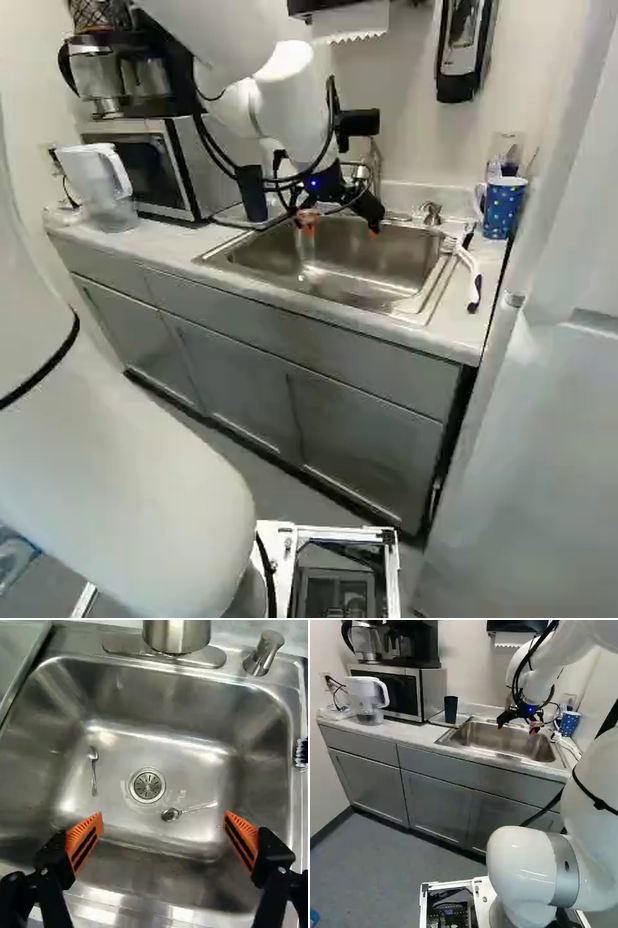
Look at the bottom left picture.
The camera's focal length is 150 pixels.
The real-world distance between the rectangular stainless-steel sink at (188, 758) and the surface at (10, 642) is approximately 0.52 metres.
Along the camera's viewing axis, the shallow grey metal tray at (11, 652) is 0.35 metres out.
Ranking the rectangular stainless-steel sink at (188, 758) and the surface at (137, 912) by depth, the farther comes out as the rectangular stainless-steel sink at (188, 758).
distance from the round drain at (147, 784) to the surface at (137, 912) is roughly 0.32 metres
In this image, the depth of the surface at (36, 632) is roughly 0.36 metres.
